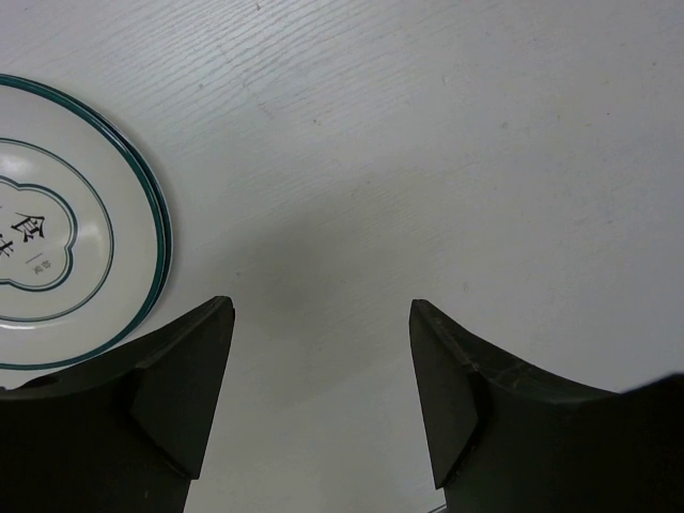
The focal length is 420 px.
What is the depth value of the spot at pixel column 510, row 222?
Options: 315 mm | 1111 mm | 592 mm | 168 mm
315 mm
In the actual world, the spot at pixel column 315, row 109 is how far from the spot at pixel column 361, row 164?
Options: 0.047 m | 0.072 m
0.047 m
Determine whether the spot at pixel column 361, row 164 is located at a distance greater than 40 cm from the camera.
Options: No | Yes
No
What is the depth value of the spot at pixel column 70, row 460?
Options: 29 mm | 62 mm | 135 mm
62 mm
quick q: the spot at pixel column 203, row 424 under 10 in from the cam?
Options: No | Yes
Yes
